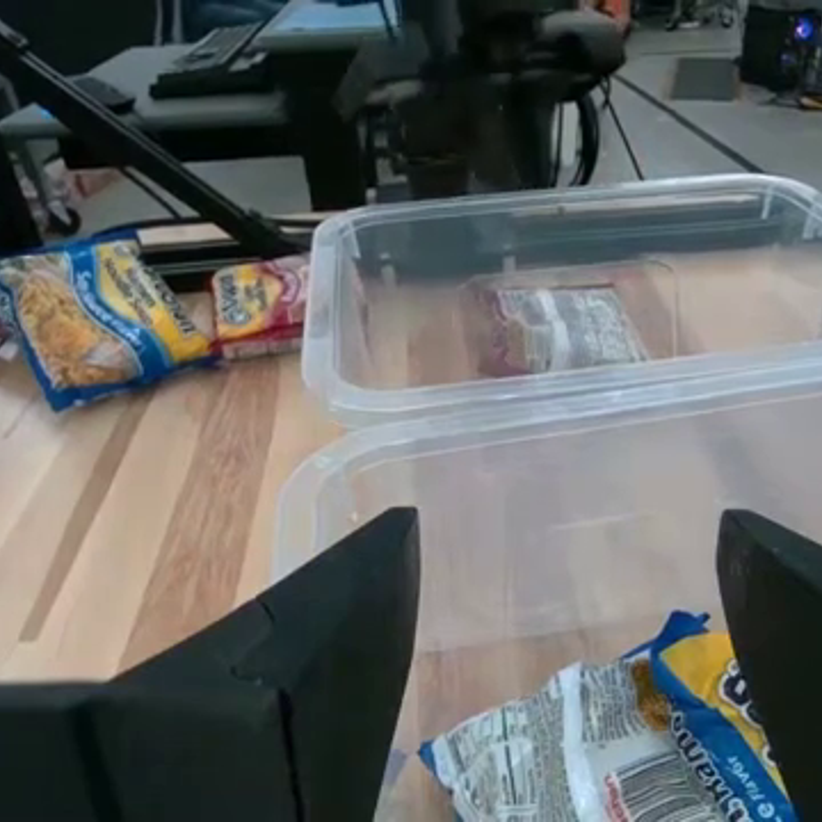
Q1. Which horizontal and vertical shift centers the end effector on the blue-and-silver packet at x=679, y=731? Use a full sentence.
A1. You point straight at the blue-and-silver packet at x=679, y=731 after moving 4.6 cm to the right and 11.6 cm down.

Q2. would 20 cm of forward travel leave the gripper short of the blue-and-silver packet at x=679, y=731
Reply YES or NO.
A2. NO.

